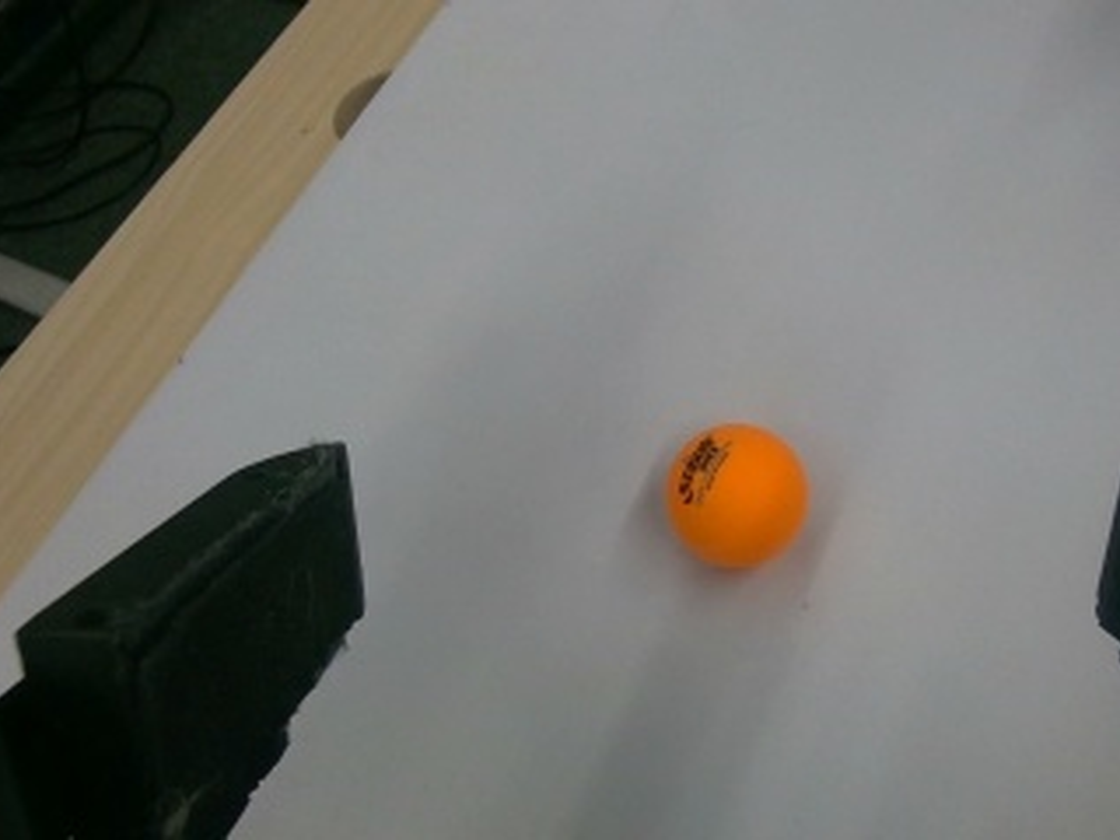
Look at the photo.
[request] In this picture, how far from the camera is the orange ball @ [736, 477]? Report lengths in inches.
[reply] I'd estimate 8 inches.
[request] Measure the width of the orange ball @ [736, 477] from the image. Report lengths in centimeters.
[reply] I'd put it at 4 centimeters.
